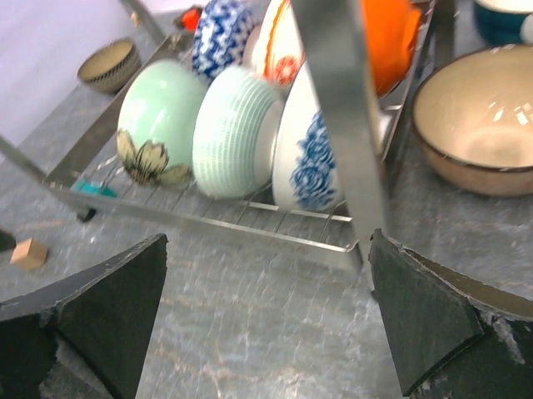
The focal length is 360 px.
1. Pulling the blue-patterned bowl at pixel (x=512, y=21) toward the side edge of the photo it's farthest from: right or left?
left
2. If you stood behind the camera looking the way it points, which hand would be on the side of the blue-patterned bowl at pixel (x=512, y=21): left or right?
right
